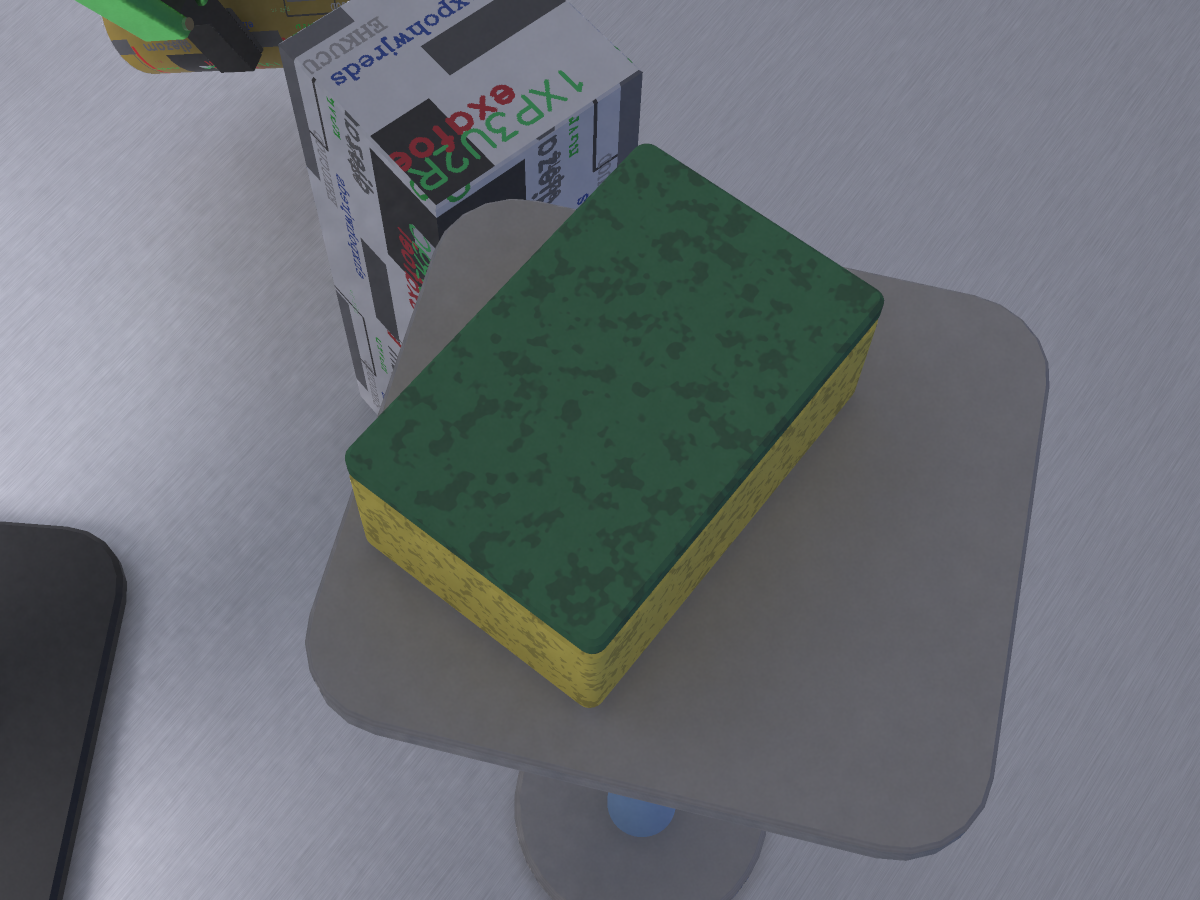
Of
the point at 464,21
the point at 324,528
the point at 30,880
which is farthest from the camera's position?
the point at 324,528

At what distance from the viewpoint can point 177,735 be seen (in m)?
0.588

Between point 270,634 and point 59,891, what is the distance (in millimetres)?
112

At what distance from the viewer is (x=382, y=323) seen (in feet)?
1.814

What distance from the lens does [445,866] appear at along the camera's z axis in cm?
57.0

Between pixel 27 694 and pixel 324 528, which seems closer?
pixel 27 694

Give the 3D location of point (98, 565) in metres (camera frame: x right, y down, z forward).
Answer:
(-0.182, 0.042, 0.605)

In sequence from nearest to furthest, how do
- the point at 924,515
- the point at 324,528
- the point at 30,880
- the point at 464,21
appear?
the point at 924,515, the point at 464,21, the point at 30,880, the point at 324,528

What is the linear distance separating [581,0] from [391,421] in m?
0.474

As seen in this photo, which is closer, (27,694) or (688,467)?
(688,467)

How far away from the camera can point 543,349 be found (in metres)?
0.312

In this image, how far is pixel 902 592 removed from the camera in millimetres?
334

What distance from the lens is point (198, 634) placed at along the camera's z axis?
0.604 metres

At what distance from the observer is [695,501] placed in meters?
0.299

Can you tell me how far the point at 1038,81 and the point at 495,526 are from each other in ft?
1.656

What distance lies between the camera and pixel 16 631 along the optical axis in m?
0.593

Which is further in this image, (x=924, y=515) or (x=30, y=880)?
(x=30, y=880)

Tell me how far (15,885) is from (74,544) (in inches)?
4.84

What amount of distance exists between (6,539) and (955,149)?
41.2cm

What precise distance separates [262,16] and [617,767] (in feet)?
1.241

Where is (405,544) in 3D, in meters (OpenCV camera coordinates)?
(-0.037, 0.018, 0.316)

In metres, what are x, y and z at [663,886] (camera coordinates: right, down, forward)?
(0.021, 0.147, 0.560)

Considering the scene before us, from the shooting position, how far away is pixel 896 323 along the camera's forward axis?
14.21 inches
